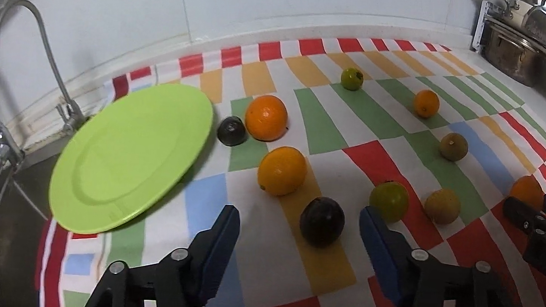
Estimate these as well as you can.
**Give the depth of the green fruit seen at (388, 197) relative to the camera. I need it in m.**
0.139 meters

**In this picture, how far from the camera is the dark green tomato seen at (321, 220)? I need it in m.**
0.129 meters

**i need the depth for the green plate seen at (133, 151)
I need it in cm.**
19.8 centimeters

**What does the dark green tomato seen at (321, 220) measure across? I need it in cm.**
2.9 centimeters

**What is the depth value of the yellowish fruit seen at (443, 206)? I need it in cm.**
13.4 centimeters

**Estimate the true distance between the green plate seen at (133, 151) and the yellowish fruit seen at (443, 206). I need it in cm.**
28.3 centimeters

